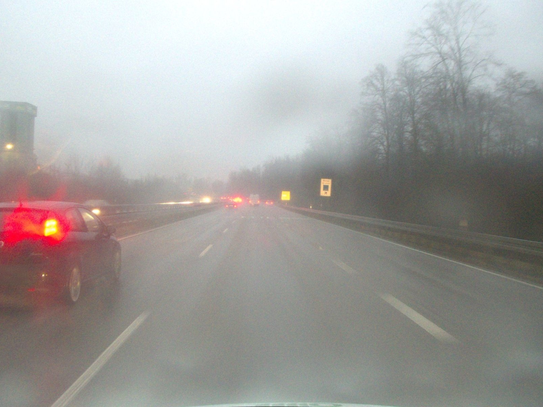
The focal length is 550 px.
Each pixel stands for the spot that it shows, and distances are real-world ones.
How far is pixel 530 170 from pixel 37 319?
18808mm

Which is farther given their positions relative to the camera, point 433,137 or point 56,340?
point 433,137

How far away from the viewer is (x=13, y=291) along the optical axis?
603cm

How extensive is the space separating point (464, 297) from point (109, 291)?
5982mm

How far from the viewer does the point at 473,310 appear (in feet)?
26.3

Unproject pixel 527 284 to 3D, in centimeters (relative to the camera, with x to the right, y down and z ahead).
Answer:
(527, 158, 1128)

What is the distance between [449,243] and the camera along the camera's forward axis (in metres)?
17.4

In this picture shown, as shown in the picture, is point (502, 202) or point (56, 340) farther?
point (502, 202)

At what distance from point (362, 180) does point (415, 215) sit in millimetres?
28383

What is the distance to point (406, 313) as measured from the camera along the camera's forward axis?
7573 mm

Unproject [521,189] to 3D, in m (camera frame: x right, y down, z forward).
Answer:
(9.28, -0.50, 20.35)

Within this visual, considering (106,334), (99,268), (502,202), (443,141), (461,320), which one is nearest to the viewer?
(106,334)

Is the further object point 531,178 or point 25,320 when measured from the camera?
point 531,178

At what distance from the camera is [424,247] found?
19.9m

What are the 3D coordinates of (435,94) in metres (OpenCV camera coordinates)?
(9.60, -6.07, 32.03)

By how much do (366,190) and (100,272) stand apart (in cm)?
5425

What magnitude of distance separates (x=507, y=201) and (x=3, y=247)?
19.2 metres

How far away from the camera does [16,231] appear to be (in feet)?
20.4

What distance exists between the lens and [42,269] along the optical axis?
6114mm

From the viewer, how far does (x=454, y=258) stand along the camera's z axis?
16.1 meters

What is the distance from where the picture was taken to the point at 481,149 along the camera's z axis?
29311 mm

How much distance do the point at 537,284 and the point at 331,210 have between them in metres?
50.8

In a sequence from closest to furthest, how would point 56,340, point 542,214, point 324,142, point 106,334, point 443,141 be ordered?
point 56,340 → point 106,334 → point 542,214 → point 443,141 → point 324,142
